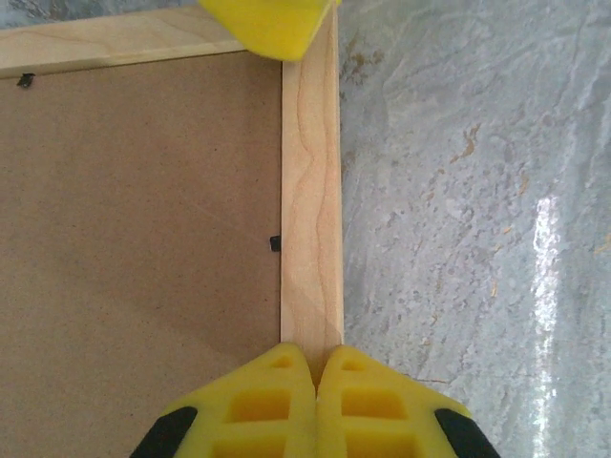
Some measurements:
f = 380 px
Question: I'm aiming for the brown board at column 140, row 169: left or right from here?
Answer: Left

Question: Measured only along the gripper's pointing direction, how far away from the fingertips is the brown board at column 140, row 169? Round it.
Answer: 5 centimetres

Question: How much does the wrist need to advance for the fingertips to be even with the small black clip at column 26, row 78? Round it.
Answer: 7 centimetres

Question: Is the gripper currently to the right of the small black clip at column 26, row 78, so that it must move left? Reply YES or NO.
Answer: YES

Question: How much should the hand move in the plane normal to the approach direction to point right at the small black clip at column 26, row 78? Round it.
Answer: Left by 10 centimetres; up by 6 centimetres

